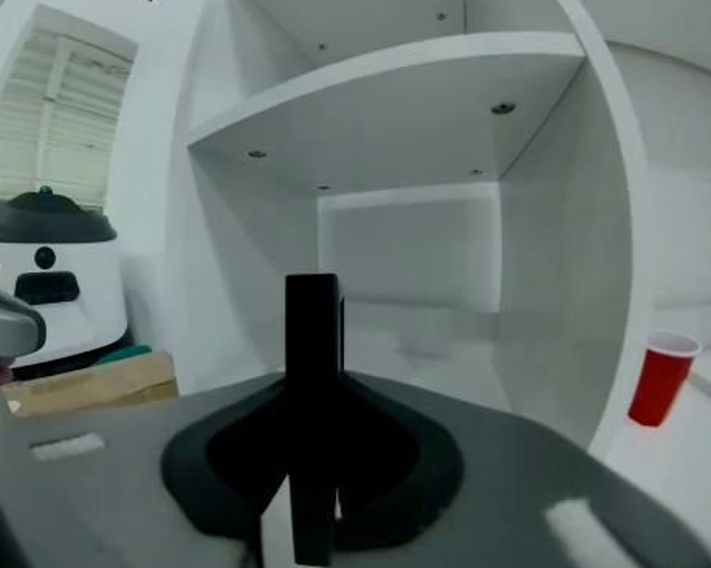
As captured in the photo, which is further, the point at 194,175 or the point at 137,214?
the point at 137,214

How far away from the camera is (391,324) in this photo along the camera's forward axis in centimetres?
34.7

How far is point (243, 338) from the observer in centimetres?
22.2

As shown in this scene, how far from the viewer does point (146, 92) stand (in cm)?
60.7

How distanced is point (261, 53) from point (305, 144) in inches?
7.57

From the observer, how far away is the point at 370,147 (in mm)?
184

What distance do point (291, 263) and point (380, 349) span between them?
178mm

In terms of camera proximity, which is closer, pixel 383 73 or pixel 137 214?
pixel 383 73

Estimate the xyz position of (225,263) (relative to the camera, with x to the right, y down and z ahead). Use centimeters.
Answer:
(-12.1, -1.7, 19.6)

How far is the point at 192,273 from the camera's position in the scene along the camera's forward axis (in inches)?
6.44

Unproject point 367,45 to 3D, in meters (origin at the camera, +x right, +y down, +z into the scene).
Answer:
(0.035, -0.387, 0.274)

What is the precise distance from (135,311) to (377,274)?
104.2 centimetres

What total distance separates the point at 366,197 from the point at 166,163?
0.707 meters

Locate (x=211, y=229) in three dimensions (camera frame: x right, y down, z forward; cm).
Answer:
(-12.5, -4.6, 17.7)

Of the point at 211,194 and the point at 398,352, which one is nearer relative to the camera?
the point at 211,194

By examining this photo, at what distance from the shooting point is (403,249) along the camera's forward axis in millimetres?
343

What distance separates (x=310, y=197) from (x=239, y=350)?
0.787 ft

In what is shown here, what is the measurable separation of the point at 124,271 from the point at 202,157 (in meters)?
1.099

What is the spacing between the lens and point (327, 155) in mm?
195

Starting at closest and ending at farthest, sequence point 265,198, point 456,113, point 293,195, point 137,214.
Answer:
point 456,113 < point 265,198 < point 293,195 < point 137,214

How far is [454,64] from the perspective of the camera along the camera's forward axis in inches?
3.32

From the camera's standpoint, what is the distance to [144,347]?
0.446 m

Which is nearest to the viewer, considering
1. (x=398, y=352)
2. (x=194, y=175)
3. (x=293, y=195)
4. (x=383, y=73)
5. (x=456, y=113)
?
(x=383, y=73)
